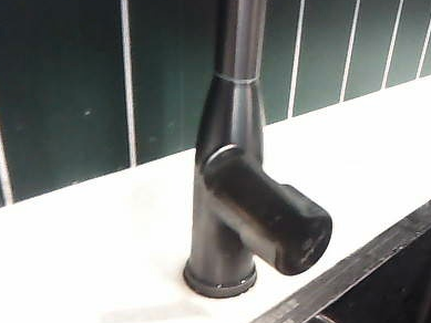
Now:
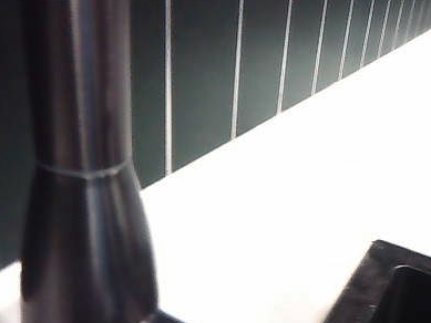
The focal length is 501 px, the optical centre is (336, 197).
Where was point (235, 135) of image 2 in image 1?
[343, 100]
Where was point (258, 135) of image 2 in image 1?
[362, 102]
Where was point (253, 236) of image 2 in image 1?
[344, 175]
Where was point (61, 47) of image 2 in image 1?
[232, 13]
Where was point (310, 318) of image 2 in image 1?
[370, 231]
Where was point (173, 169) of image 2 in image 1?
[293, 115]
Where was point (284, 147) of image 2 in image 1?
[384, 117]
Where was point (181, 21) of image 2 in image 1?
[311, 10]
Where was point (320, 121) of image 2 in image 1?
[421, 102]
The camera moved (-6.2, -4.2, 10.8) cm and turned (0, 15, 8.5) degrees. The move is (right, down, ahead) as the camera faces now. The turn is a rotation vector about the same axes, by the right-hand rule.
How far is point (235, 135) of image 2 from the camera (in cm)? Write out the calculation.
Match in image 1: (343, 100)
Lens distortion: small
Without the rotation = (343, 100) rotated by (0, -15, -8.5) degrees = (194, 107)
Parallax in x = 194 - 235 = -41 px
Pixels from centre = 194 - 336 = -142 px
Depth = (focal length × move right - pixels from centre × move ahead) / parallax = (501 × (-6.2) - (-142) × 10.8) / (-41) = (-3106.2 - (-1533.6)) / (-41) = -1572.6 / (-41) = 38.4 cm
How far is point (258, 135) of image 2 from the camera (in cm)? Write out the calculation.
Match in image 1: (362, 102)
Lens distortion: small
Without the rotation = (362, 102) rotated by (0, -15, -8.5) degrees = (215, 107)
Parallax in x = 215 - 258 = -43 px
Pixels from centre = 215 - 336 = -121 px
Depth = (focal length × move right - pixels from centre × move ahead) / parallax = (501 × (-6.2) - (-121) × 10.8) / (-43) = (-3106.2 - (-1306.8)) / (-43) = -1799.4 / (-43) = 41.8 cm
